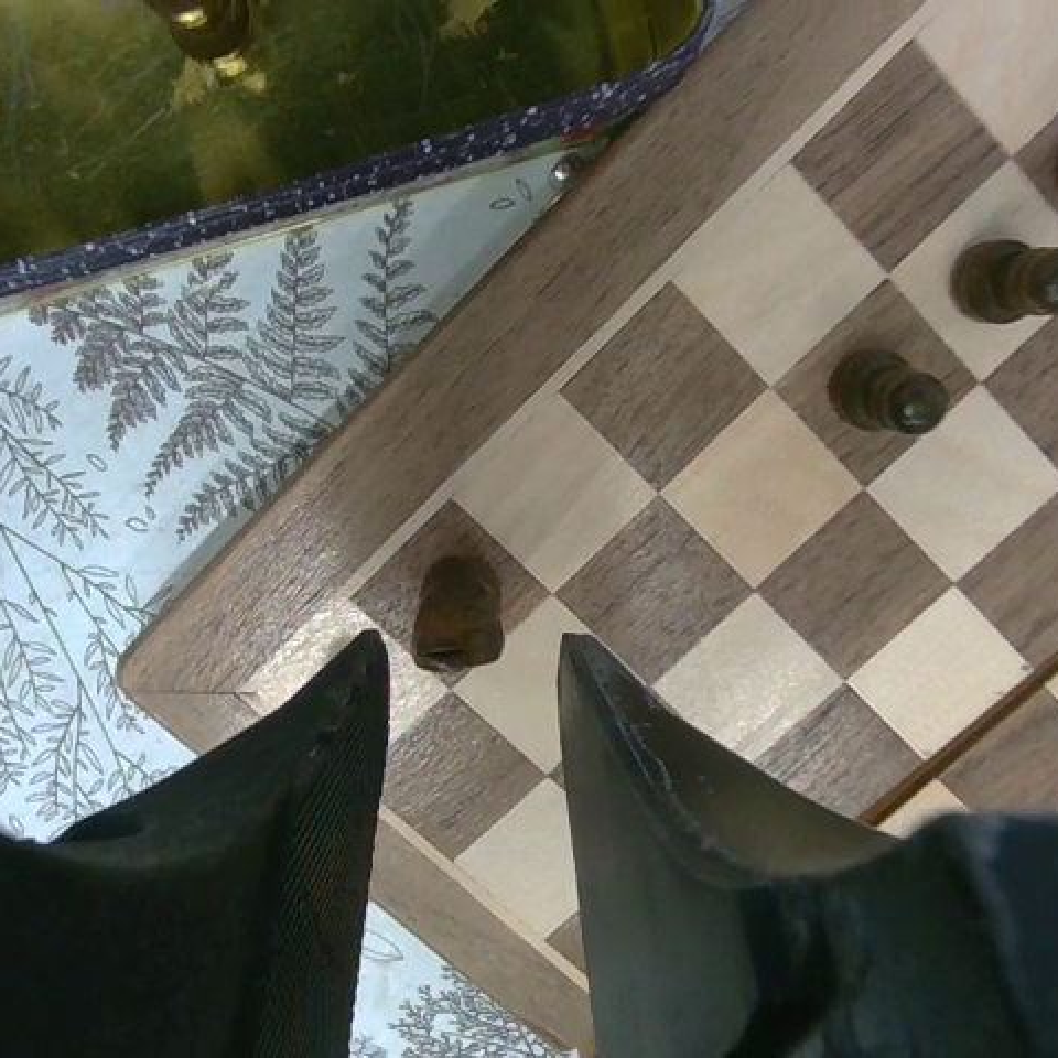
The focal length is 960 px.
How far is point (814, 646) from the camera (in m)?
0.20
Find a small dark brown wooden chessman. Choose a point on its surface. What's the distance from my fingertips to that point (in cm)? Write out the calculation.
Where the fingertips would meet: pixel (475, 657), depth ≈ 14.9 cm
Small dark brown wooden chessman: pixel (1019, 281), depth ≈ 16.5 cm
Forward = object depth − fingertip depth = 16.5 − 14.9 = 1.6 cm
Right of the fingertips ≈ 9.5 cm
Down from the fingertips ≈ -6.4 cm
Total distance = √(forward² + right² + down²) = √(1.6² + 9.5² + (-6.4)²) = 11.6 cm
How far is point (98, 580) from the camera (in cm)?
22.6
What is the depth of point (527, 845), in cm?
21.7
